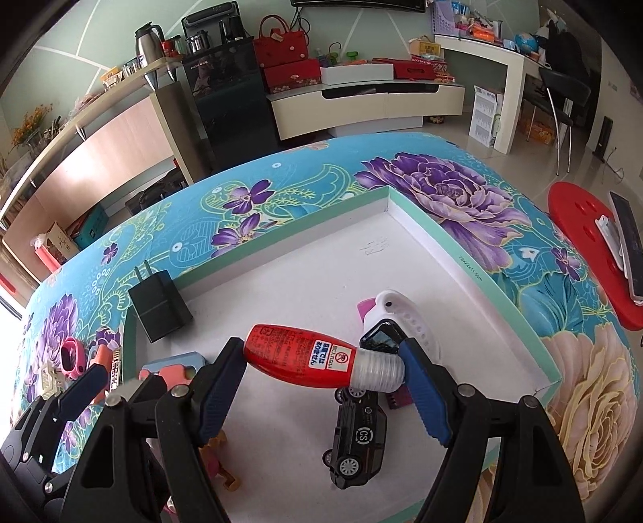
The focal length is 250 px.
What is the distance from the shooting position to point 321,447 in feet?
0.43

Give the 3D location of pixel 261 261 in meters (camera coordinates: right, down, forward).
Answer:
(-0.055, -0.014, 0.224)

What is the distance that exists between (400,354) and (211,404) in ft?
0.27

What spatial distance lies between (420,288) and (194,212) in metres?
0.29

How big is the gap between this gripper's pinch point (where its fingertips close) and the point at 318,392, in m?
0.05

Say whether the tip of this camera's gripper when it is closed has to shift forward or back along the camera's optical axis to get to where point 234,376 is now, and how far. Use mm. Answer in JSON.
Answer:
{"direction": "back", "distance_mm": 36}

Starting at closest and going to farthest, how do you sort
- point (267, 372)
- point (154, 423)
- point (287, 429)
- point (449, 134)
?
point (154, 423)
point (267, 372)
point (287, 429)
point (449, 134)

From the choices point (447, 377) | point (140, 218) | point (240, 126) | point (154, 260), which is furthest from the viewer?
point (240, 126)

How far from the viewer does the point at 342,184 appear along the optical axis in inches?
11.00

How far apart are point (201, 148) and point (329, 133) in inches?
30.02

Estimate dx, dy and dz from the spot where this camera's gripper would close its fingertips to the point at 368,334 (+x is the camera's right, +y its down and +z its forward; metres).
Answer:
(0.027, -0.002, 0.011)

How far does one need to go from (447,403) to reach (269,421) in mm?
123

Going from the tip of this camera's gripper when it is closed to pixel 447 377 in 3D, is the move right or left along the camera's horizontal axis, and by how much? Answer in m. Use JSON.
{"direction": "right", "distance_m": 0.046}

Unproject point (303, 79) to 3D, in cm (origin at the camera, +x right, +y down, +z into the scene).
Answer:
(-9.5, -107.8, 102.9)

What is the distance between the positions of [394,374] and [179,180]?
4.335 ft

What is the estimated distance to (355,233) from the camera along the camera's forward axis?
0.23 meters

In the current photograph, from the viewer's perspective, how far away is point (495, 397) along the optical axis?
0.12 m

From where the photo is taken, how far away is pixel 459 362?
0.15 metres

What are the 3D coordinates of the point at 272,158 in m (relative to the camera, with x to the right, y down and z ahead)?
(-0.073, -0.179, 0.337)

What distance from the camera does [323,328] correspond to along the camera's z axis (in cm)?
18.1

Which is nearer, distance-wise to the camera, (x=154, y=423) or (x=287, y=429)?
(x=154, y=423)

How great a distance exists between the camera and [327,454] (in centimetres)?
12.3

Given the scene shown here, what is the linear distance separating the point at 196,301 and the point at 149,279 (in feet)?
0.18

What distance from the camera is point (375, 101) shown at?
3.568ft

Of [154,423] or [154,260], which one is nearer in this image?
[154,423]

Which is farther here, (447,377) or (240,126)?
(240,126)

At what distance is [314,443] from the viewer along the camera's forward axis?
13.2 cm
